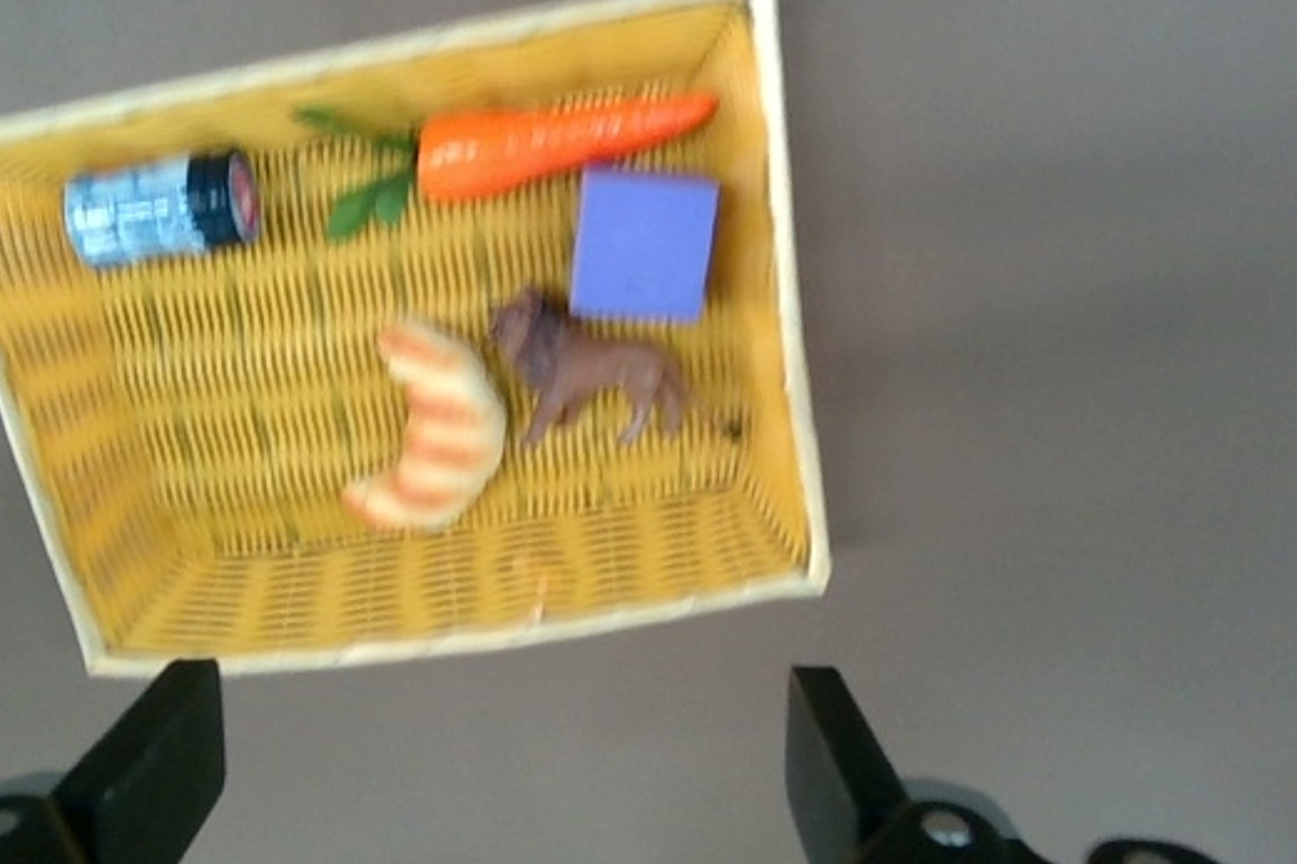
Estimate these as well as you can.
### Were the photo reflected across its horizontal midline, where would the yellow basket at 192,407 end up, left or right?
Left.

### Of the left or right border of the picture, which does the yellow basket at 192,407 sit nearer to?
Left.

